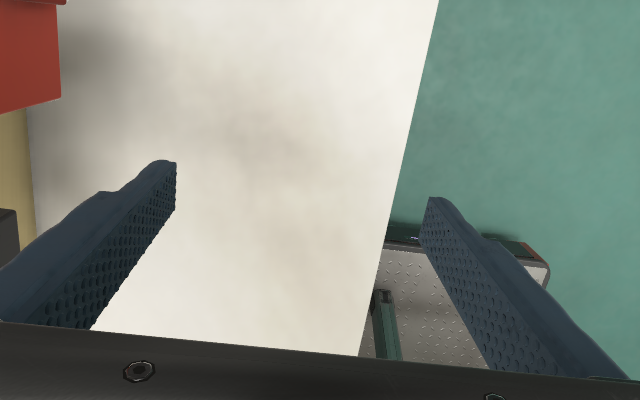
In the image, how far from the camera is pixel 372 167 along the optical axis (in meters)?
0.377

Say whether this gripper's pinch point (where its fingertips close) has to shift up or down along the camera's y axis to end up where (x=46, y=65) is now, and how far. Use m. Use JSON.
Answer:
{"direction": "up", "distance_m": 0.069}

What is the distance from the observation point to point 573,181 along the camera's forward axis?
1.308 metres

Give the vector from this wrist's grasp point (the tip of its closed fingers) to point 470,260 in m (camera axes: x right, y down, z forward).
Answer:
(0.062, 0.021, -0.052)

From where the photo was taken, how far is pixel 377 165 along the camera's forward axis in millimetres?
376

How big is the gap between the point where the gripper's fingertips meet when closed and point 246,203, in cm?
18.5

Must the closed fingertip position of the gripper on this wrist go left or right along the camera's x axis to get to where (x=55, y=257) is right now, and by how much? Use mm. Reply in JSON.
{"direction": "left", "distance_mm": 59}

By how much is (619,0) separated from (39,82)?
1.374 m

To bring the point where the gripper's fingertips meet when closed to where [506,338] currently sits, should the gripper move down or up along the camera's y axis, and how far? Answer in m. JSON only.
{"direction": "down", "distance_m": 0.039}

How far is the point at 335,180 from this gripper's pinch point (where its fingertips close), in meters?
0.174

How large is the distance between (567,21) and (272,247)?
44.83 inches

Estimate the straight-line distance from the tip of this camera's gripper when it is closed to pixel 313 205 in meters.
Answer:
0.179

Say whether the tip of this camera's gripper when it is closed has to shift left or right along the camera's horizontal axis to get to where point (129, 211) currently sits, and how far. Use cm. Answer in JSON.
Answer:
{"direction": "left", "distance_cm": 5.5}

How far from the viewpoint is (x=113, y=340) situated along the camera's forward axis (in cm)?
7.3

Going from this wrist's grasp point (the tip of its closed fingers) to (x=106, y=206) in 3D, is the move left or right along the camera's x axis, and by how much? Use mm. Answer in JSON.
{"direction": "left", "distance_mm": 62}

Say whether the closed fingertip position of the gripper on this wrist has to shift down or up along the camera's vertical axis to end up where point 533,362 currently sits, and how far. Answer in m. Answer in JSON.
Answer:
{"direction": "down", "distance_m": 0.041}

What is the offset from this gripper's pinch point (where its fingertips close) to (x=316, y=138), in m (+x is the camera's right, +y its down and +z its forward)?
(0.005, -0.053, 0.157)

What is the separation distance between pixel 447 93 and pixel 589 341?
3.835 feet

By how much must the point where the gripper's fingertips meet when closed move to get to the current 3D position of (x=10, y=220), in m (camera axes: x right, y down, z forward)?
(-0.167, 0.010, 0.038)

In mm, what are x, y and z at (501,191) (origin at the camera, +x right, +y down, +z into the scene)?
(548, -26, 1311)
